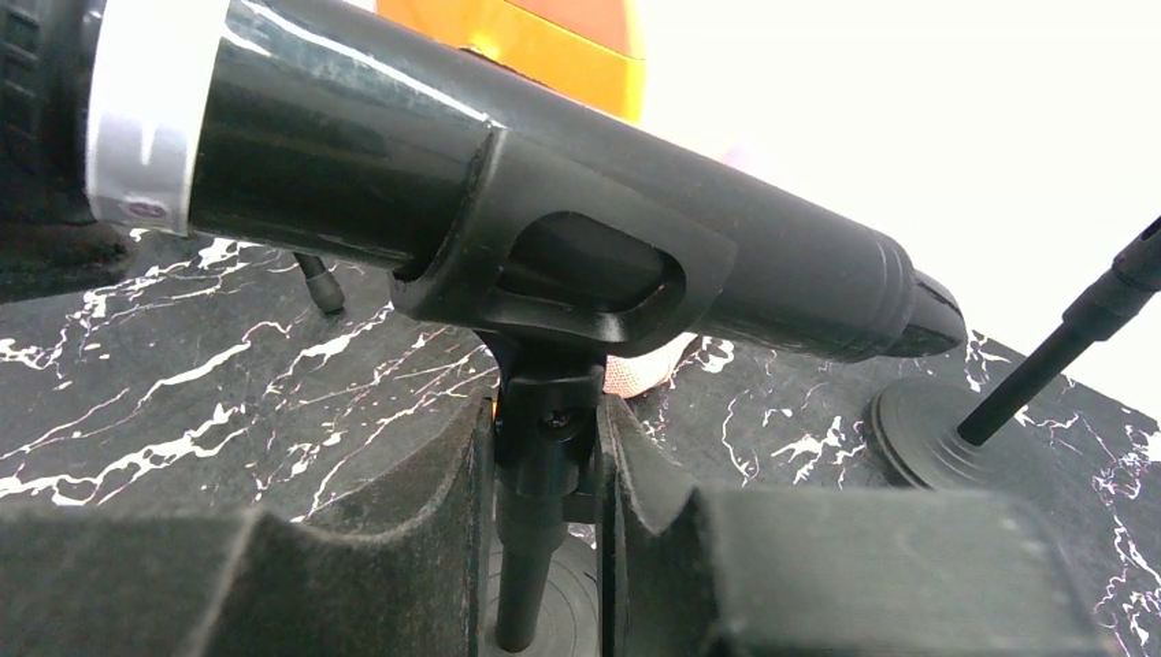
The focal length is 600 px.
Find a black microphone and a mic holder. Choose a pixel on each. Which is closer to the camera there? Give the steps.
Black microphone: pixel (296, 129), depth ~ 6.4 cm
Mic holder: pixel (953, 444), depth ~ 35.7 cm
Depths: 6.4 < 35.7
Closer to the camera: black microphone
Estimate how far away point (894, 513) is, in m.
0.03
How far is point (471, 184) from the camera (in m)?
0.07
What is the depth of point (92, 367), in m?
0.33
